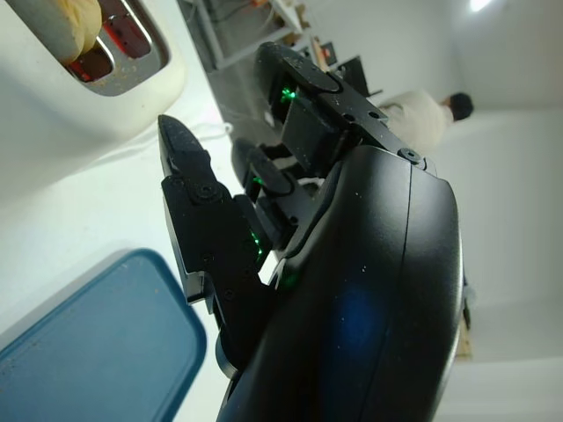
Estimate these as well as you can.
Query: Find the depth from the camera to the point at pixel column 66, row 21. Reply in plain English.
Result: Somewhere near 0.11 m.
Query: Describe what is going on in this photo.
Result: A black robotic gripper with small green lights reaches over a white surface, near a white toaster and a blue tray. In the blurry background, a person with dark hair and a light top is in a room with pale walls.
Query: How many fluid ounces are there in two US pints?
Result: There are 32 US fluid ounces in two US pints.
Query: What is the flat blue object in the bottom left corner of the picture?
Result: A blue tray
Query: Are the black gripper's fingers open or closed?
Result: The gripper's fingers are open, with a gap between them.
